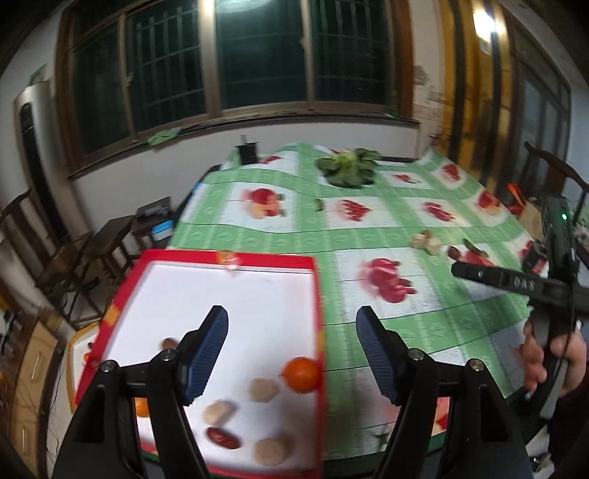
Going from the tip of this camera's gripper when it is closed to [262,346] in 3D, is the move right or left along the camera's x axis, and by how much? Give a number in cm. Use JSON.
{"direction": "left", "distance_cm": 3.1}

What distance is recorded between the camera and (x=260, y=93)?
121.5cm

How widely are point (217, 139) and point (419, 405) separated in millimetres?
1450

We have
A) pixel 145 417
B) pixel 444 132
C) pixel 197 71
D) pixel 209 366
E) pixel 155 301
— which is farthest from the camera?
pixel 444 132

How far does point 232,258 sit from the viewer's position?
0.29m

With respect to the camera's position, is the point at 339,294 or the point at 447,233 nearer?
the point at 339,294

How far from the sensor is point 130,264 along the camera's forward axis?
4.295ft

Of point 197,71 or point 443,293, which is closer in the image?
point 443,293

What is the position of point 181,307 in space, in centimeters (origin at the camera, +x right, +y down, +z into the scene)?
(-13.9, 7.3, 25.6)

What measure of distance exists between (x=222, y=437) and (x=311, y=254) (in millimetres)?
274

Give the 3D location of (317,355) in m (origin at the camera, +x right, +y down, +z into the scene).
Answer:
(0.025, 0.105, 0.206)

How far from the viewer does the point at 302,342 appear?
8.89 inches

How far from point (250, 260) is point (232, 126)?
119.2 centimetres

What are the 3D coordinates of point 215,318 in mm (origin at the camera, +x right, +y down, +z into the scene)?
(-36, 33, 100)

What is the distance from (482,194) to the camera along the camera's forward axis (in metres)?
0.44

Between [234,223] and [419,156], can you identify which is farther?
[419,156]

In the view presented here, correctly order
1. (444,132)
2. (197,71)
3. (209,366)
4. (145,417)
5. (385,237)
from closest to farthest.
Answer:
(209,366) < (145,417) < (385,237) < (197,71) < (444,132)

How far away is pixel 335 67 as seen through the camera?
1169mm

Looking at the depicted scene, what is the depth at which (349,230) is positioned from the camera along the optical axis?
0.39 metres

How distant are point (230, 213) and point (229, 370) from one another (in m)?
0.28

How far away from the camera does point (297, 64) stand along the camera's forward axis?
1119 millimetres

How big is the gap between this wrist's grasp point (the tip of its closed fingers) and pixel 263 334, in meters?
0.12

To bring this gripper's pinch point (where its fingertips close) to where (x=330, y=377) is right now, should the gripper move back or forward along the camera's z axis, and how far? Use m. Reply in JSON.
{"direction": "forward", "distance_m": 0.065}

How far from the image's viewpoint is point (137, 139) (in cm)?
117.8

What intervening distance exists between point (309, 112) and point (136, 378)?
1453mm

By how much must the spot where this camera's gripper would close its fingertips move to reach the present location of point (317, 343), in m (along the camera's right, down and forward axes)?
(0.026, 0.059, 0.080)

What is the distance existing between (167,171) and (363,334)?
1.56m
